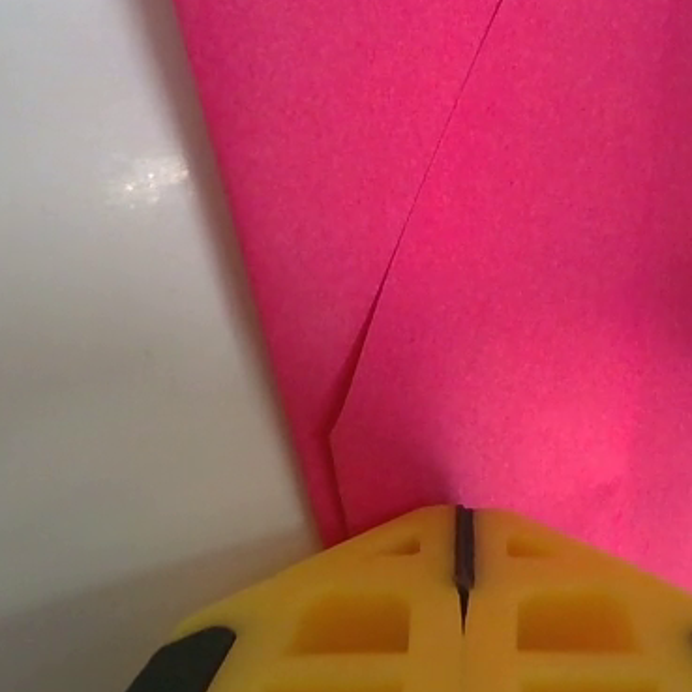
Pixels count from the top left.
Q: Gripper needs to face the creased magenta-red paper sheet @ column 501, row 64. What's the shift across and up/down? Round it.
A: right by 0.00 m / up by 0.05 m
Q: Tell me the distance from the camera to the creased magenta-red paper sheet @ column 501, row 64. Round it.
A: 0.09 m
